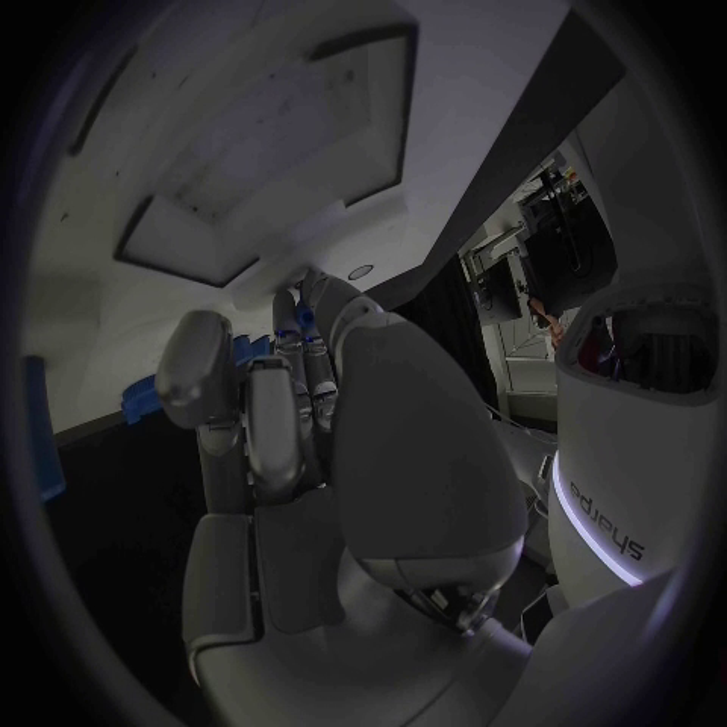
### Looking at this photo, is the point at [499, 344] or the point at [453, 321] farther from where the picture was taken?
point at [499, 344]

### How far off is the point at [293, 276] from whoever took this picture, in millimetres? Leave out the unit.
115

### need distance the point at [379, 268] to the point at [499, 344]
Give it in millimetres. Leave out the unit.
4346

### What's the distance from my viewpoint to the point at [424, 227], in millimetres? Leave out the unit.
143

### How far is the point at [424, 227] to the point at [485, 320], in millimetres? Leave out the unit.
1721

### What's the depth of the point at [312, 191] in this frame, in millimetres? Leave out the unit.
48

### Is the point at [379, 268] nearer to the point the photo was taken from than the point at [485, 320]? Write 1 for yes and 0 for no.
1

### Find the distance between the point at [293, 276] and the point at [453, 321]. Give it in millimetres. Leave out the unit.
1475

